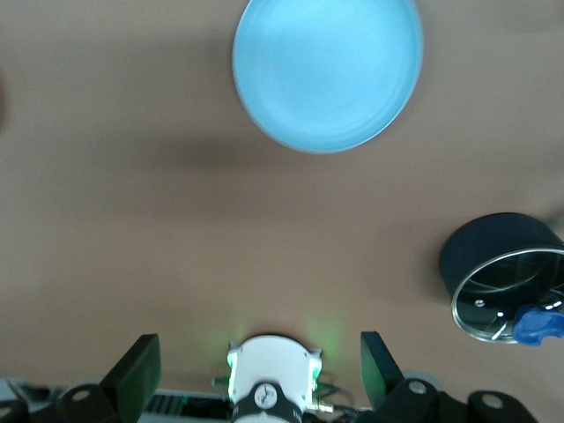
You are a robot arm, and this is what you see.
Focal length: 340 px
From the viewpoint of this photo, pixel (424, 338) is 0.623 m away.
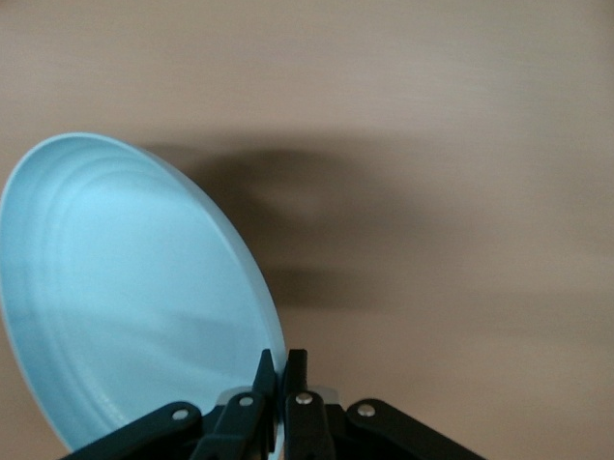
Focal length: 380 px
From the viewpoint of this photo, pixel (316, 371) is 0.279 m away.
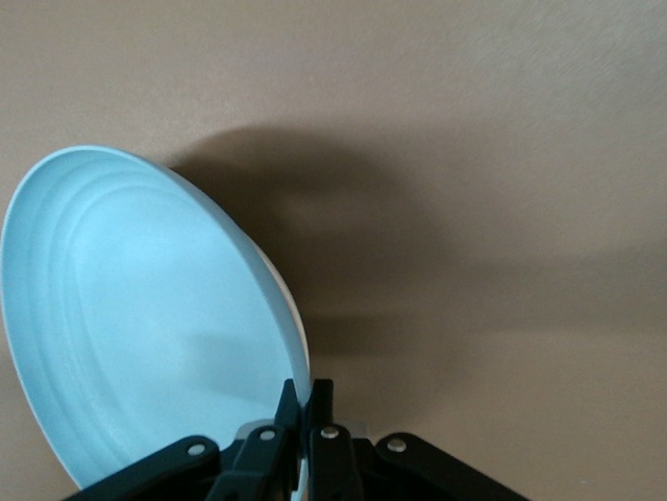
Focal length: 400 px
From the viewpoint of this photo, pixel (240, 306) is 0.196 m away.
